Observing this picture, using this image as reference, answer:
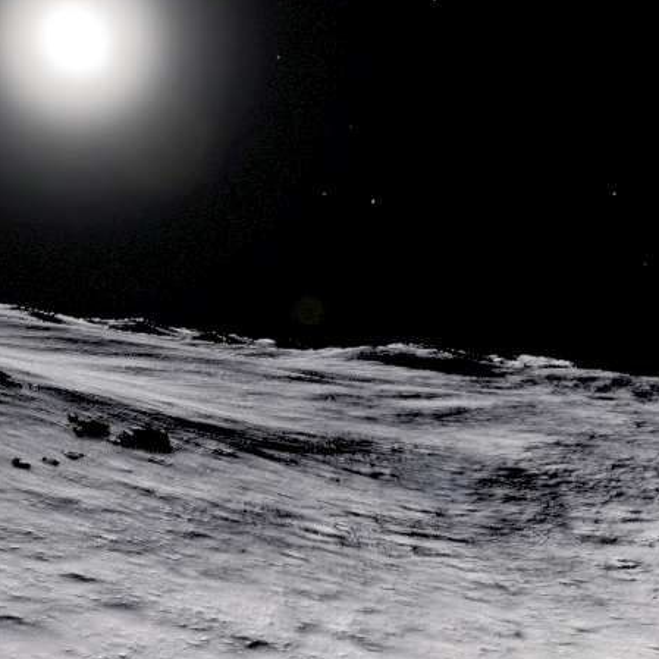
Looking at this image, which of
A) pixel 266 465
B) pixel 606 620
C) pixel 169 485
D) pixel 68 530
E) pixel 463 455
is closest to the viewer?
pixel 68 530

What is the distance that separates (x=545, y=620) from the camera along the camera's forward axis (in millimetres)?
11978

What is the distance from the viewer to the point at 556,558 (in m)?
19.1

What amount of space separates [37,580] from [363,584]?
25.5ft

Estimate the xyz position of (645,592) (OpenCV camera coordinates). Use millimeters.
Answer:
(12149, 10245, 15924)

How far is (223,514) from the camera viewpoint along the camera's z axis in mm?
15585

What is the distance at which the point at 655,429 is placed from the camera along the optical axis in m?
65.5

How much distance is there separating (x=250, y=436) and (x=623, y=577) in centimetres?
2327

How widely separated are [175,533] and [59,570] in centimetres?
426

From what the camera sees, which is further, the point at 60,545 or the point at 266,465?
the point at 266,465

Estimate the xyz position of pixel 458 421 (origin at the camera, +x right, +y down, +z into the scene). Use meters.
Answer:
(17.77, 13.33, 61.69)

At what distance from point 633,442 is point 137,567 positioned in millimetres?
62216

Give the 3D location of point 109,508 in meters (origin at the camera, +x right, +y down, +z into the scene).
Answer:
(-5.89, 5.00, 12.74)

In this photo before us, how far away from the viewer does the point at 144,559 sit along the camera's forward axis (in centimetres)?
976

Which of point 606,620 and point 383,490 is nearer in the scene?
point 606,620

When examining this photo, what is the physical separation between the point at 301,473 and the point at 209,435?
6.74 meters

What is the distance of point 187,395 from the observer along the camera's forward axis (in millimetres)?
48023

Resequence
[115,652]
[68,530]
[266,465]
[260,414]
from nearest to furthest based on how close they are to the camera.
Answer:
[115,652]
[68,530]
[266,465]
[260,414]

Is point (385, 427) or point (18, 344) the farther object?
point (18, 344)

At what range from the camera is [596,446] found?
51270 mm

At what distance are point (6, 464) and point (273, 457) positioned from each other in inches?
636

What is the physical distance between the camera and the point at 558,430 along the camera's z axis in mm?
59635

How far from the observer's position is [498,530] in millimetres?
22602
